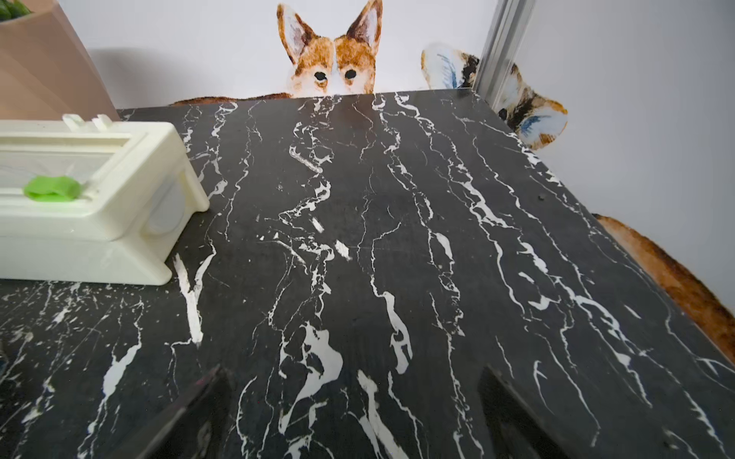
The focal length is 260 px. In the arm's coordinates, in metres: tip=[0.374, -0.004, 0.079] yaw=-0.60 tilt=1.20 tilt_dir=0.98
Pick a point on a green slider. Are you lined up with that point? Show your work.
Green slider: at (62, 195)
Where the gripper would land if lowered straight down: (357, 416)
Error right in the picture: about -0.155 m
Error up in the picture: about 0.076 m
Picture right, in the arm's axes = (cos(yaw), sin(yaw)) = (cos(-0.60), sin(-0.60)) = (0.825, -0.565)
Picture up, in the arm's axes = (-sin(yaw), cos(yaw)) = (0.565, 0.825)
Move = error right * picture right + error up * picture up = -0.155 * (0.825, -0.565) + 0.076 * (0.565, 0.825) = (-0.085, 0.150) m
Target = tip + move = (0.374, -0.004) + (-0.085, 0.150) = (0.289, 0.146) m
Distance to move = sqrt((-0.085)^2 + 0.150^2) = 0.172 m
Lined up (within 0.02 m)? 0.172 >= 0.02, so no
